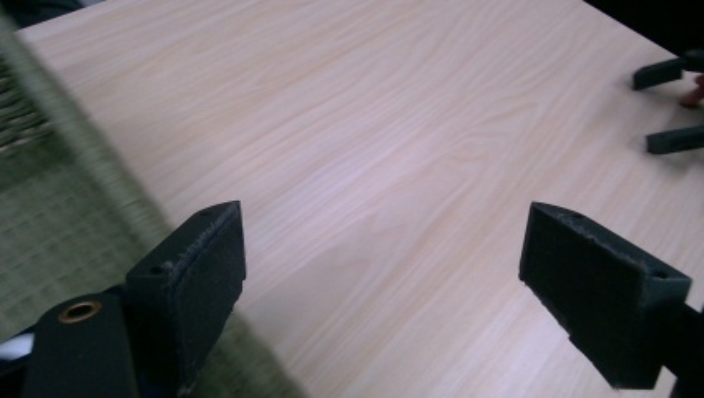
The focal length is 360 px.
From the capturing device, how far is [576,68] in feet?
1.29

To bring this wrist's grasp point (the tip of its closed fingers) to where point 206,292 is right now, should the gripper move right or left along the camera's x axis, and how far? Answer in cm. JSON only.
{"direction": "left", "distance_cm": 4.0}

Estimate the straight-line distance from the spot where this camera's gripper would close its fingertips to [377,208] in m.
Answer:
0.17

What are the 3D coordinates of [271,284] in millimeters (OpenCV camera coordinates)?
(-54, 57, 243)

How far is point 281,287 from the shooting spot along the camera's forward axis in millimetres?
242

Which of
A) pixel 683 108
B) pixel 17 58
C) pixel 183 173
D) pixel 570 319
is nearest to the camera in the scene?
pixel 570 319

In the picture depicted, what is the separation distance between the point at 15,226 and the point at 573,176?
1.405 feet

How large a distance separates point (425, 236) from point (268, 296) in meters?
0.12

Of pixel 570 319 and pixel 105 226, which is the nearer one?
pixel 570 319

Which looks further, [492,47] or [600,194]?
[492,47]

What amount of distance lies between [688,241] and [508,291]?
0.18 meters

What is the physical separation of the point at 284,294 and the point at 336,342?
0.05 metres

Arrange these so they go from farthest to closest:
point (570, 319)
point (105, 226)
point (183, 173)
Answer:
1. point (183, 173)
2. point (105, 226)
3. point (570, 319)

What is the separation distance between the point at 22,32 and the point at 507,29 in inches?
19.10

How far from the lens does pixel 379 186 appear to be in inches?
11.32

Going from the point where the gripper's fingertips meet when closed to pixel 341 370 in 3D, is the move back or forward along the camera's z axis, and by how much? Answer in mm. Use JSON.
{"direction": "forward", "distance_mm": 110}

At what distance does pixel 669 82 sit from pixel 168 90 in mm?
520

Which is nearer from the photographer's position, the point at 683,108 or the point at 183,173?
the point at 183,173

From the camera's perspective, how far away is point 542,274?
89 millimetres

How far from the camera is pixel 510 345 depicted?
0.794 ft

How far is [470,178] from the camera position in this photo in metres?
0.30

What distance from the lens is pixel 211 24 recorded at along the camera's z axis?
35.7 centimetres

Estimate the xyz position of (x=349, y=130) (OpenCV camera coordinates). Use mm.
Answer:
(-2, -60, 311)

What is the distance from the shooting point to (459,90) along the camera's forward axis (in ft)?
1.15

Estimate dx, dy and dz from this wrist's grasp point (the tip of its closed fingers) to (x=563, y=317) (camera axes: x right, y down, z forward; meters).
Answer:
(0.039, 0.020, -0.031)

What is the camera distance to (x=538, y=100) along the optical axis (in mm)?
360

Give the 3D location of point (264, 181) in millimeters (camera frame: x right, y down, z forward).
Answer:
(-67, -14, 279)
